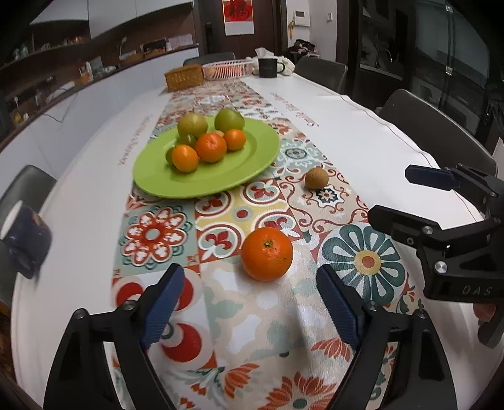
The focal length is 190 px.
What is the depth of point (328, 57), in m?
1.35
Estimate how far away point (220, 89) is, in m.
0.58
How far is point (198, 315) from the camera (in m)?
0.14
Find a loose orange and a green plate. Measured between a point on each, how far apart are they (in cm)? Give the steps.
Loose orange: pixel (267, 254), depth ≈ 13.4 cm
Green plate: pixel (205, 186), depth ≈ 20.8 cm
Offset in the image plane ≈ 8.5 cm
Depth offset = 20.8 - 13.4 = 7.4 cm
Straight-line distance = sqrt(offset in the image plane^2 + depth offset^2) = sqrt(8.5^2 + 7.4^2) = 11.3 cm
